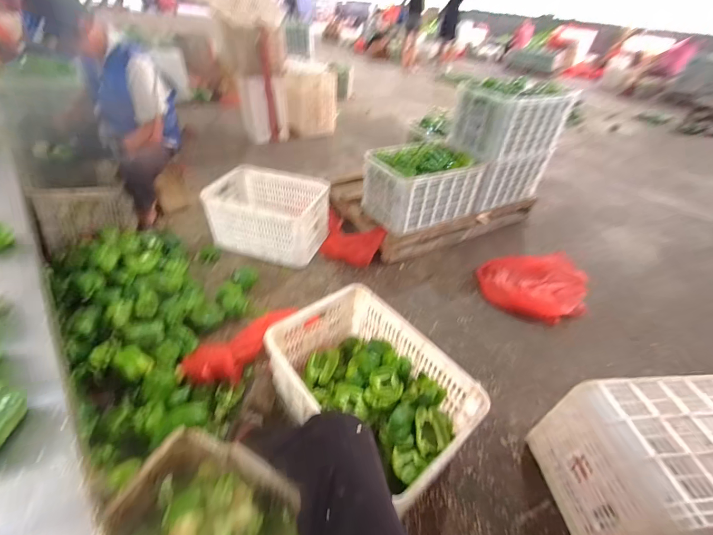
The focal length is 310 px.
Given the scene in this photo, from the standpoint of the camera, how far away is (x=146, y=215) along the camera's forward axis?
4.677 ft

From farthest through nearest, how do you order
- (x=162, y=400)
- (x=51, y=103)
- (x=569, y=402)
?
(x=51, y=103), (x=162, y=400), (x=569, y=402)

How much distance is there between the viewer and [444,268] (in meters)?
1.583

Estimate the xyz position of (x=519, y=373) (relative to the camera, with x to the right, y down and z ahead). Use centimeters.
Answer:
(56.0, 36.6, 108.1)

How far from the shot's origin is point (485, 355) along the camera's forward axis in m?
1.132

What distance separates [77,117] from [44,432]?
142.2 centimetres

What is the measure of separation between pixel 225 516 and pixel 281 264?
978 millimetres

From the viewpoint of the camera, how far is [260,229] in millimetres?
1385

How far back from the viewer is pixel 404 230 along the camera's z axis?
4.686ft

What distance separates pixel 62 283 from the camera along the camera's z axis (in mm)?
1087

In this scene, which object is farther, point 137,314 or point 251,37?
point 251,37

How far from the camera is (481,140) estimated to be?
60.14 inches

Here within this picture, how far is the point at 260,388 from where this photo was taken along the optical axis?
0.915 m

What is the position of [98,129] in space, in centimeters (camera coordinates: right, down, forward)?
(-112.8, -60.3, 137.3)

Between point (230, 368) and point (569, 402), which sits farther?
point (230, 368)

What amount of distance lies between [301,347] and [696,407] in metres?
1.031

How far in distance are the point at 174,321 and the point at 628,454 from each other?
50.46 inches

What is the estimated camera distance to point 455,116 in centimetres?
160.9

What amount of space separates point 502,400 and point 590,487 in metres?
0.322

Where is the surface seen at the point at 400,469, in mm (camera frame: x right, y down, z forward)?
(102, 467, 727)

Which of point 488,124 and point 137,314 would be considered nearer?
point 137,314

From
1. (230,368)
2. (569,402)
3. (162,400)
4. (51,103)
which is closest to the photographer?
(569,402)

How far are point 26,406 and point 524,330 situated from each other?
1398 millimetres
